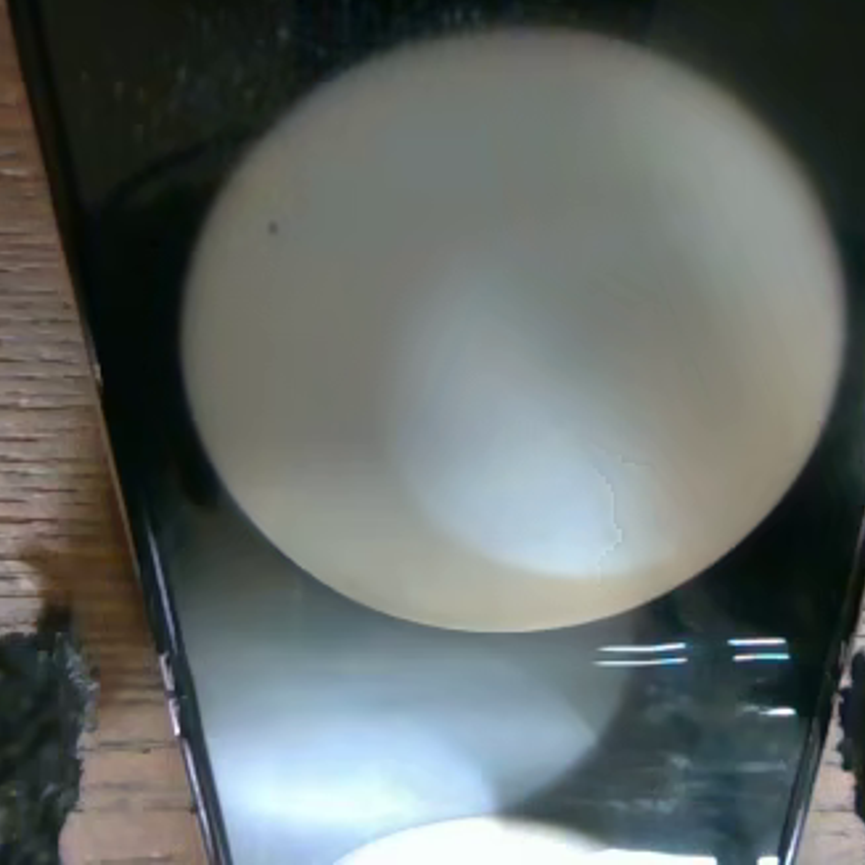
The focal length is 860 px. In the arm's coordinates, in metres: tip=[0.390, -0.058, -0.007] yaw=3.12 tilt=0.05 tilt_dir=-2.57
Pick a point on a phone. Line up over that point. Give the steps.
Phone: pixel (620, 731)
Going straight down, the gripper lands at: (474, 690)
Gap right in the picture ~ 0.017 m
Gap up in the picture ~ -0.008 m
Picture right, in the arm's axes = (cos(yaw), sin(yaw)) = (cos(3.12), sin(3.12)) = (-1.000, 0.022)
Picture up, in the arm's axes = (-sin(yaw), cos(yaw)) = (-0.022, -1.000)
Move = gap right * picture right + gap up * picture up = 0.017 * (-1.000, 0.022) + (-0.008) * (-0.022, -1.000) = (-0.017, 0.008) m
Target = tip + move = (0.390, -0.058) + (-0.017, 0.008) = (0.373, -0.050) m
Length of the move = sqrt((-0.017)**2 + 0.008**2) = 0.019 m
Lined up to begin with (within 0.02 m)? 0.019 < 0.02, so yes
